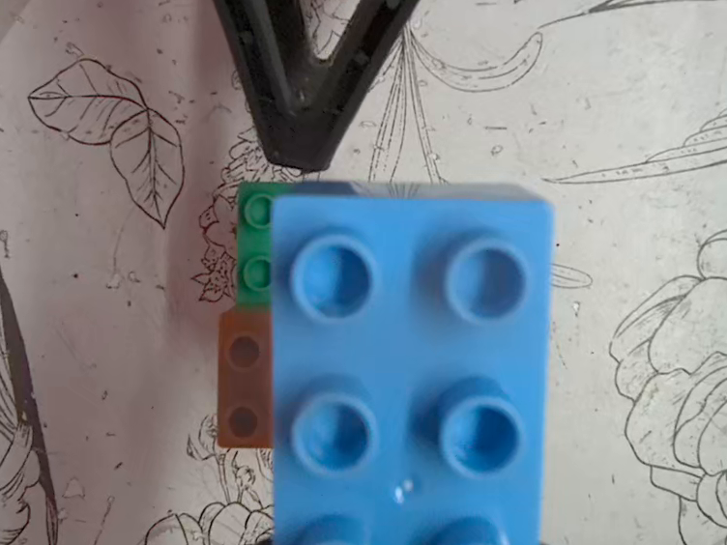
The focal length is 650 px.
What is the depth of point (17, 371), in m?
0.24
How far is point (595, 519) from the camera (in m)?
0.25
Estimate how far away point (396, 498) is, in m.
0.08
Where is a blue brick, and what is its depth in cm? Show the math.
Pixel: (414, 274)
Opposite edges: (274, 470), (542, 474)
Apparent size = √((542 - 274)² + (474 - 470)²) = 268 px
Physical size ≈ 3.2 cm
Depth = focal length · physical size / apparent size = 650 · 3.2 / 268 = 7.8 cm
